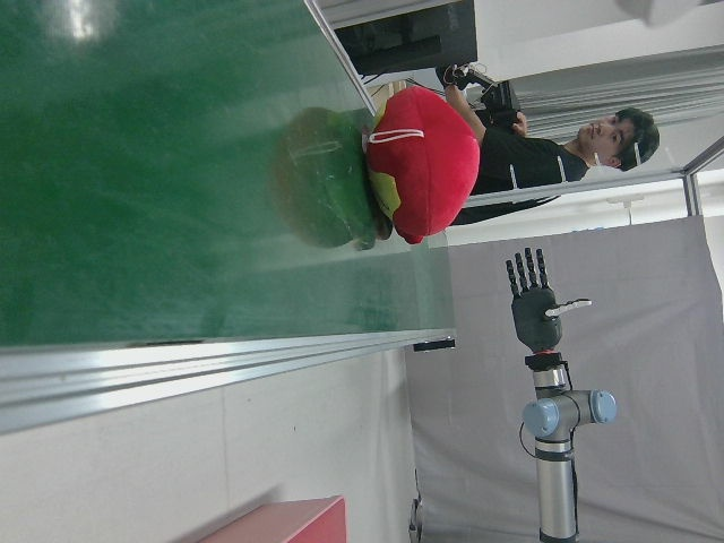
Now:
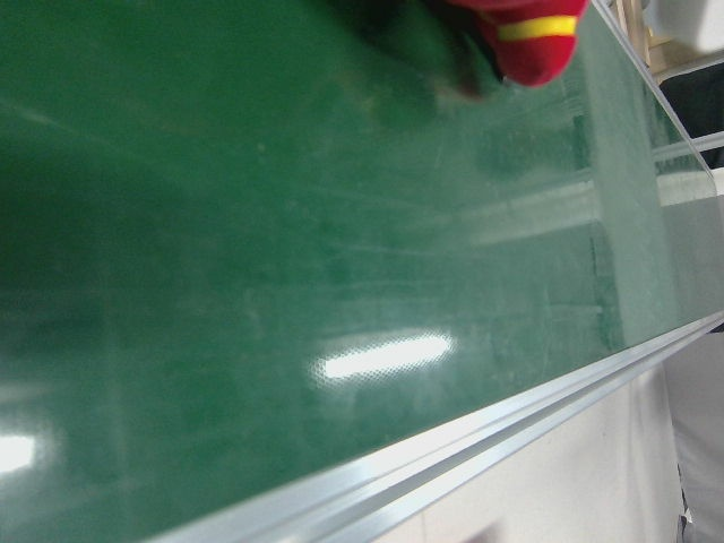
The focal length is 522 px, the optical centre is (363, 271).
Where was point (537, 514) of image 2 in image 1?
[308, 483]
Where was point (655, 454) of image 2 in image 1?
[397, 447]
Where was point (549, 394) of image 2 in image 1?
[336, 338]
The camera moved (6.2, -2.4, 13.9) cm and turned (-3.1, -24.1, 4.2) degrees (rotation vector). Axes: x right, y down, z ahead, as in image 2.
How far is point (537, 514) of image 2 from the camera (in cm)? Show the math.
In image 1: (308, 483)
Lens distortion: small
Corrected for the turn = (308, 483) rotated by (3.1, 24.1, -4.2) degrees = (548, 456)
Shift in y = 456 - 514 = -58 px
Pixels from centre = 456 - 271 = 185 px
Depth = (focal length * move down - pixels from centre * move ahead) / shift = (522 * (-2.4) - 185 * 13.9) / (-58) = (-1252.8 - 2571.5) / (-58) = -3824.3 / (-58) = 65.9 cm
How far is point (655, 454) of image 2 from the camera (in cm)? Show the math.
In image 1: (397, 447)
Lens distortion: small
Corrected for the turn = (397, 447) rotated by (3.1, 24.1, -4.2) degrees = (650, 425)
Shift in y = 425 - 454 = -29 px
Pixels from centre = 425 - 271 = 154 px
Depth = (focal length * move down - pixels from centre * move ahead) / shift = (522 * (-2.4) - 154 * 13.9) / (-29) = (-1252.8 - 2140.6) / (-29) = -3393.4 / (-29) = 117.0 cm
